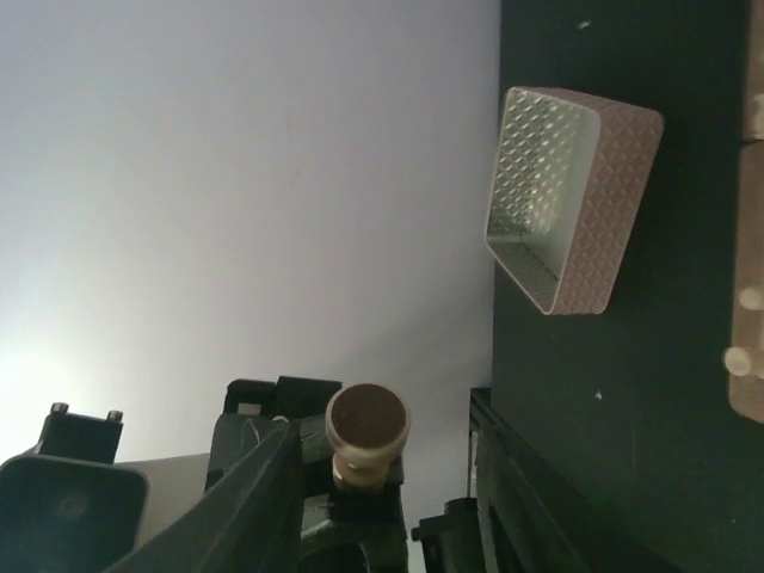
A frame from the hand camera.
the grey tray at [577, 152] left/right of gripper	Right
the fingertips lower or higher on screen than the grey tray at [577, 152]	Lower
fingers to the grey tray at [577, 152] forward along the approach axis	39 cm
